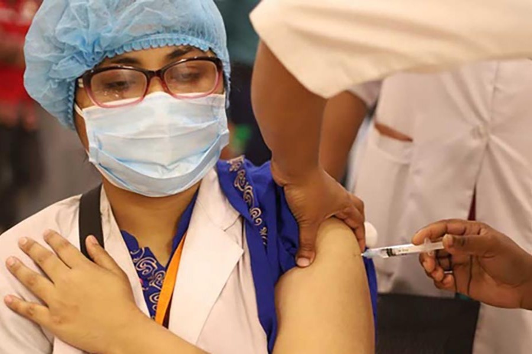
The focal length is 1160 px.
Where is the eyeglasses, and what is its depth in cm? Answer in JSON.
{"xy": [139, 80], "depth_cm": 111.6}
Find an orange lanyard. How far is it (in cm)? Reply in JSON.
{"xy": [168, 285], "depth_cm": 112.6}
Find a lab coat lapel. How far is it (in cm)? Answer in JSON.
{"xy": [204, 261], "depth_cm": 112.9}
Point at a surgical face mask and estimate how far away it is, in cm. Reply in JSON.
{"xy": [156, 141], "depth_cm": 111.1}
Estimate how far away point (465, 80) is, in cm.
133.1
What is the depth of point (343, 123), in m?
1.462
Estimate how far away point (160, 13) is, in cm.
110.8
